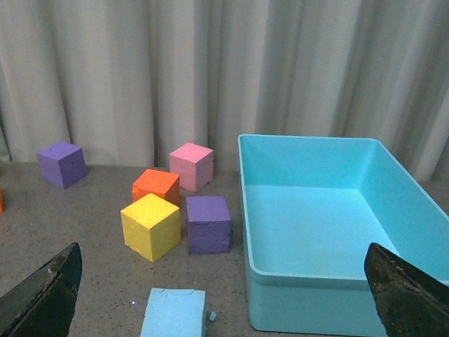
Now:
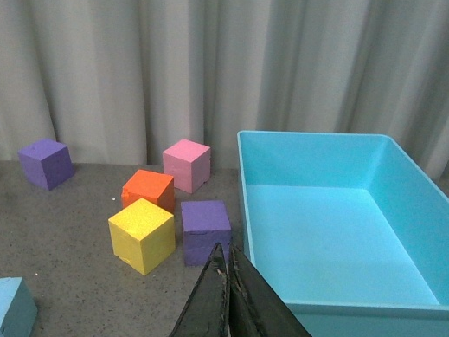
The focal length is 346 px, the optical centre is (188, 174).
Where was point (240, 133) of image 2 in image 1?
[240, 137]
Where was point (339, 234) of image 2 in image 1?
[331, 228]
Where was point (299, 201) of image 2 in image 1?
[295, 199]
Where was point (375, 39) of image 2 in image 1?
[365, 51]
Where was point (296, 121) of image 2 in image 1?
[293, 126]
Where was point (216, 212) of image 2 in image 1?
[218, 206]
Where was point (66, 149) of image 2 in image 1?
[80, 151]
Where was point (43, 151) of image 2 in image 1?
[60, 152]
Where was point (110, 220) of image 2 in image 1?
[122, 211]
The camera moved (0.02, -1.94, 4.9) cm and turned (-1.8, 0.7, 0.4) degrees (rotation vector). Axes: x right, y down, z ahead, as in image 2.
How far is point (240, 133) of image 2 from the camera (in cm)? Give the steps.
Match in image 1: (240, 137)
Lens distortion: small
Without the rotation = (240, 137) rotated by (1.8, -0.7, -0.4) degrees = (236, 126)
Parallax in y = 126 − 133 = -7 px, too small to triangulate
Depth ≈ 55.5 cm
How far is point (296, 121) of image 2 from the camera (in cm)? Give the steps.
Match in image 1: (293, 126)
Lens distortion: small
Without the rotation = (293, 126) rotated by (1.8, -0.7, -0.4) degrees = (289, 114)
Parallax in x = 289 − 296 = -7 px, too small to triangulate
Depth ≈ 66.2 cm
